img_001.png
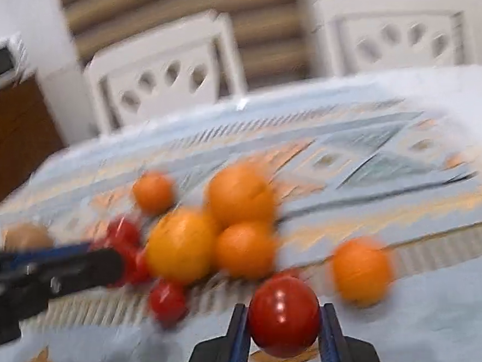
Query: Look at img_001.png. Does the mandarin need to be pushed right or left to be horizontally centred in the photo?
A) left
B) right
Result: A) left
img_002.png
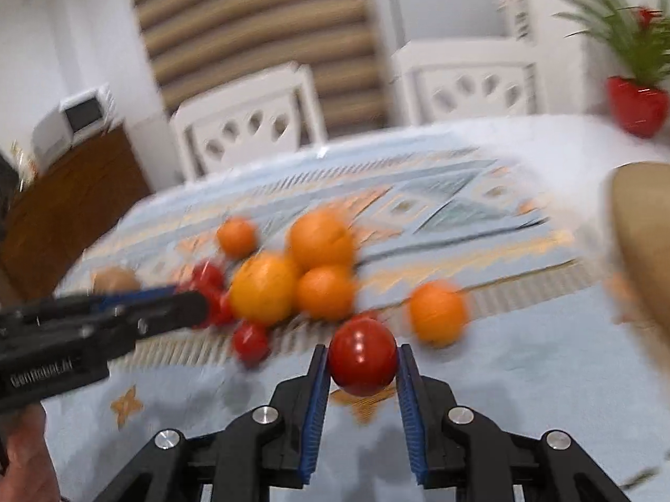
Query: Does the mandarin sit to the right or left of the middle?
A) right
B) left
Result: A) right
